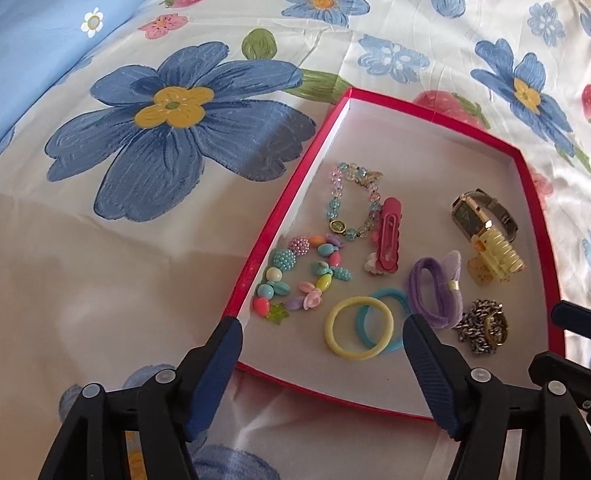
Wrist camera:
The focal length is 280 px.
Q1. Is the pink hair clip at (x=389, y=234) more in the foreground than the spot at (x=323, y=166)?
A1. yes

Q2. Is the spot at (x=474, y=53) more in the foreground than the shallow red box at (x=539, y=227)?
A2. no

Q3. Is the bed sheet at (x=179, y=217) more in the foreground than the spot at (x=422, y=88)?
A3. yes

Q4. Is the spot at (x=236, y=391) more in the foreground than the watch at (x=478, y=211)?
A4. yes

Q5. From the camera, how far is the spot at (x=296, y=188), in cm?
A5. 19.3

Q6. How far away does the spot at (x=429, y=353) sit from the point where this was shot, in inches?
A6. 3.4

